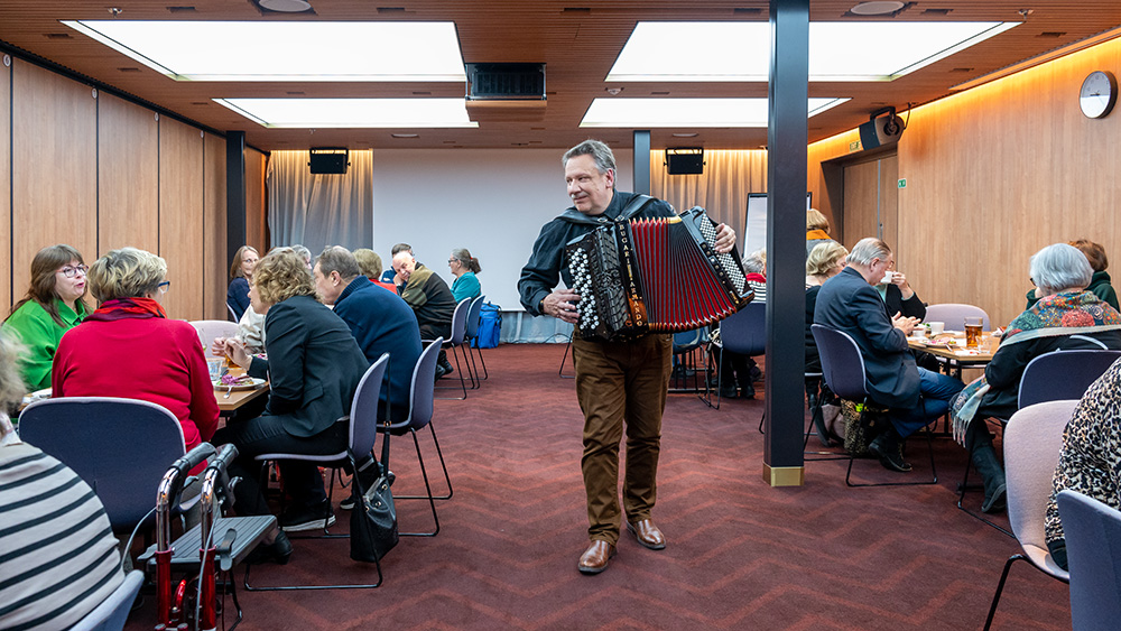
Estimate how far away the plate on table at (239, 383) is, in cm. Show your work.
Edge pixels: (213, 385), (266, 380)
Physical span ≈ 22.8 cm
Span in the image = √((266 - 213)² + (385 - 380)²) = 53 px
Focal length ≈ 770 px
Distance = focal length · physical span / span in the image = 770 · 22.8 / 53 = 331.2 cm
